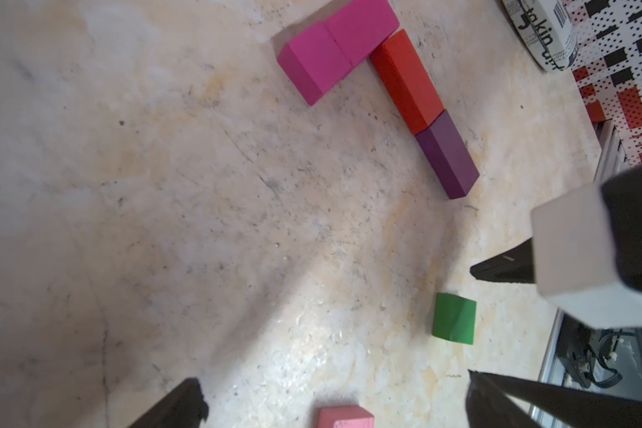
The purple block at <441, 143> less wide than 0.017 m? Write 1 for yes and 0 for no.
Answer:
0
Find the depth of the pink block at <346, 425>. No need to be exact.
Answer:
I'd say 0.14 m.
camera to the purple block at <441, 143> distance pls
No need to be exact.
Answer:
Depth: 0.20 m.
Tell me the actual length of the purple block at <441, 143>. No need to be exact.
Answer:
0.06 m or so.
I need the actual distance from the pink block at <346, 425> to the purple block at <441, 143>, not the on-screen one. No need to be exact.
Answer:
Best guess: 0.18 m.
